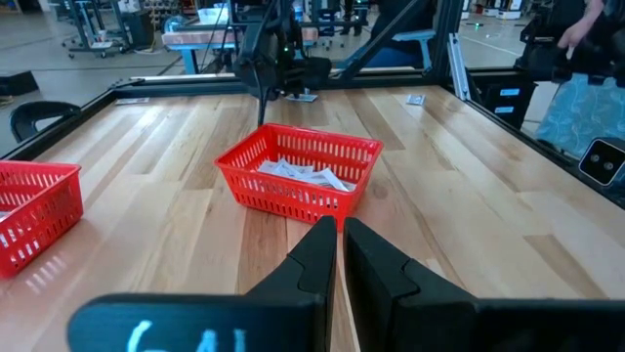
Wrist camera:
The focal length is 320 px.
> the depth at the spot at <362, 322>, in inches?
about 3 inches
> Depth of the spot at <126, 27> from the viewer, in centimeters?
about 343 centimeters
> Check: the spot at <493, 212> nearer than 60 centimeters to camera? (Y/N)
Y
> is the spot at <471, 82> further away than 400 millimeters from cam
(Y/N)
Y
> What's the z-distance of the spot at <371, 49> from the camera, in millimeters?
about 679 millimeters
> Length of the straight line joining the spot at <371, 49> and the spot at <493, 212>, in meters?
about 0.47 meters
